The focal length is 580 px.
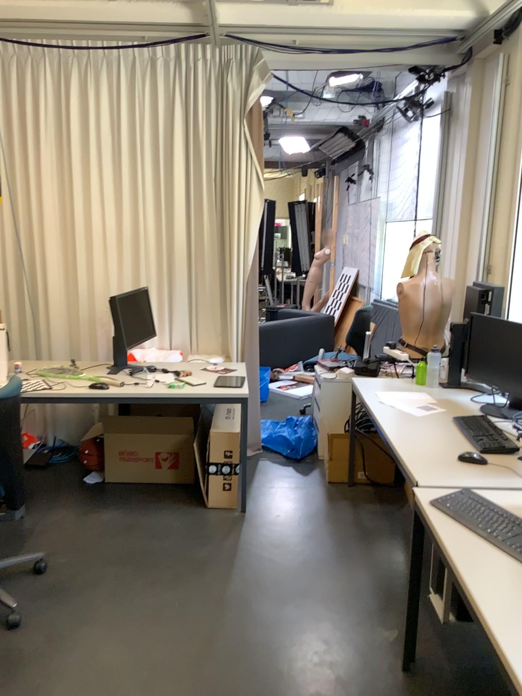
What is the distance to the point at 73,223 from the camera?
13.3ft

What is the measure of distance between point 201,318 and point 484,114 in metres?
2.39

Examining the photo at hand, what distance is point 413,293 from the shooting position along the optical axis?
372 centimetres

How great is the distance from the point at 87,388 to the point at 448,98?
3218 mm

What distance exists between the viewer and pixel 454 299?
3.78 m

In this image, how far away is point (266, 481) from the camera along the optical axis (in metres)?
3.83

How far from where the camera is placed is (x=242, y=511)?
11.2 ft

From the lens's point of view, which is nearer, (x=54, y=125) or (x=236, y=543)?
(x=236, y=543)

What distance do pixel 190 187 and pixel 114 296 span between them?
0.96 m

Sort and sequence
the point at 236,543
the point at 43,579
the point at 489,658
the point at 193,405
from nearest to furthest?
the point at 489,658
the point at 43,579
the point at 236,543
the point at 193,405

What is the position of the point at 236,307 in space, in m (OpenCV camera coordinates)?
(-0.17, -0.25, 4.31)

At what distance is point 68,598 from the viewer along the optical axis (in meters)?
2.56

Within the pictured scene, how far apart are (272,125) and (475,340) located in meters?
2.59

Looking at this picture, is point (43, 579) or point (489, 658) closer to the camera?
point (489, 658)

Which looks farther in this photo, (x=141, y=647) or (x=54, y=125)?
(x=54, y=125)

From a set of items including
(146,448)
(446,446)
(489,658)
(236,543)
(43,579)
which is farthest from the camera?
(146,448)

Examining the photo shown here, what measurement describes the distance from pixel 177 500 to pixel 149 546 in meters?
0.55

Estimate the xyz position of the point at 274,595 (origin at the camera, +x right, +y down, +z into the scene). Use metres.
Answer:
(0.07, 1.15, 2.61)

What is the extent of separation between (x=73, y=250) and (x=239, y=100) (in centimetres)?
154

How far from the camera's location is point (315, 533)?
10.4 feet

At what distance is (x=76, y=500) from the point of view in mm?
3490

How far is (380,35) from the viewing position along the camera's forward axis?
3752mm

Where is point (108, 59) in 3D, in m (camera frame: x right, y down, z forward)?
(-1.00, -1.86, 3.82)
